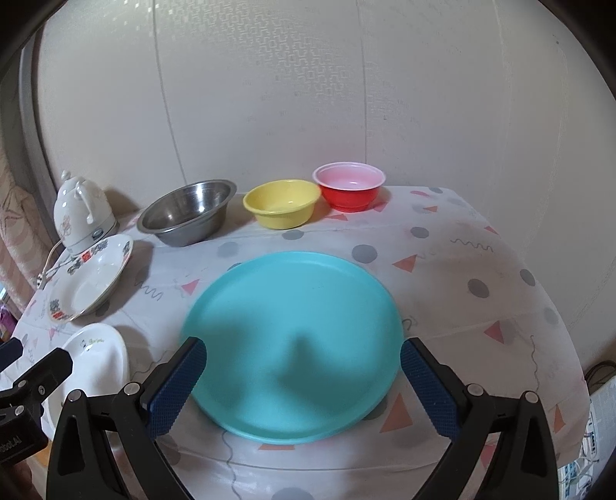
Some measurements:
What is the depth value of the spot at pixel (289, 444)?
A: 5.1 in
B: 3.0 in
A: 5.1 in
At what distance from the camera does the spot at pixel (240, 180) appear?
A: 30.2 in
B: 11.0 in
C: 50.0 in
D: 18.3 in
D: 18.3 in
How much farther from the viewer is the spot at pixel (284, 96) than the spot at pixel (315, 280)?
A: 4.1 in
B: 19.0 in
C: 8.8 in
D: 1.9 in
A: 4.1 in
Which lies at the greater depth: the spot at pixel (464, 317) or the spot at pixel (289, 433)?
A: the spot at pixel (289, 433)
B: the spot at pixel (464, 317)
B: the spot at pixel (464, 317)
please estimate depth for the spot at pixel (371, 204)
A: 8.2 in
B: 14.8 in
B: 14.8 in
